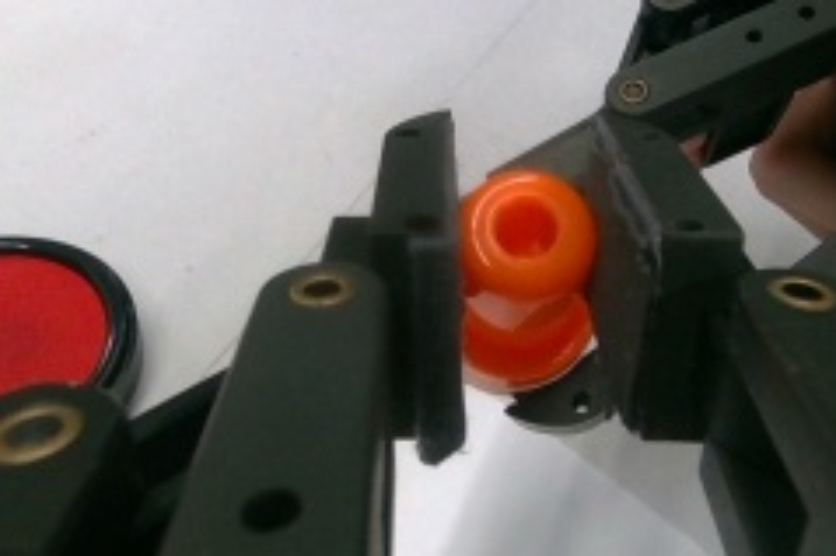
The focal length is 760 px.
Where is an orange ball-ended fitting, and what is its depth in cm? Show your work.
Pixel: (526, 232)
Edges: (526, 173), (526, 386)
Size in the image = 386 - 173 = 213 px
Real size ≈ 3.0 cm
Distance from the camera = focal length * real size / size in the image = 760 * 3.0 / 213 = 10.7 cm
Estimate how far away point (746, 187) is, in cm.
28.7
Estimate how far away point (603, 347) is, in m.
0.097
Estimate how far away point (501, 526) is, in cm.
18.7
